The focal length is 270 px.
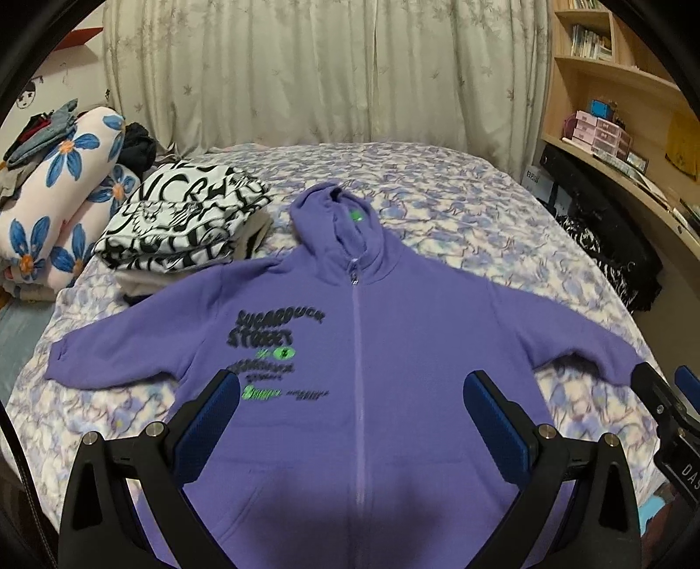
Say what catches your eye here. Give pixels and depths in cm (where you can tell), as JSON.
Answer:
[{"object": "flowered pillow", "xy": [57, 197]}, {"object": "purple zip hoodie", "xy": [394, 333], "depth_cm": 37.5}, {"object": "bed", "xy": [460, 197], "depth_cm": 71.5}]

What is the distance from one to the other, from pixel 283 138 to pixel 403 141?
62.1 centimetres

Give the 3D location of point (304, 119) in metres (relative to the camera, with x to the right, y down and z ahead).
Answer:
(-0.221, -0.890, 1.130)

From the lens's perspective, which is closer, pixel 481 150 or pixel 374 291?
pixel 374 291

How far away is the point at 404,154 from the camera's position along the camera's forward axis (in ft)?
3.248

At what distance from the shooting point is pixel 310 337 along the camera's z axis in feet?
1.215

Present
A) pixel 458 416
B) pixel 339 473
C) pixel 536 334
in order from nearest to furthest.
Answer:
pixel 339 473 → pixel 458 416 → pixel 536 334

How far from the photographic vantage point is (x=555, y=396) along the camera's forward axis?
0.287 m

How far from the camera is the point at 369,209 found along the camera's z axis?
22.60 inches

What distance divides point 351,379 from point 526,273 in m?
0.441

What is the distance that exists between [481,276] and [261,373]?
40.8 centimetres

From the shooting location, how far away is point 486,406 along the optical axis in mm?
85

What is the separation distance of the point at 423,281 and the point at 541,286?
0.902ft

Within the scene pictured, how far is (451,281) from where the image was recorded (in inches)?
17.86

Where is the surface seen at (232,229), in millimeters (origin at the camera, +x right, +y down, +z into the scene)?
(-180, -105, 383)

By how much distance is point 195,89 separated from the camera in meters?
0.882

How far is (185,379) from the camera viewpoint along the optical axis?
291 mm

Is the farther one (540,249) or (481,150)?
(481,150)
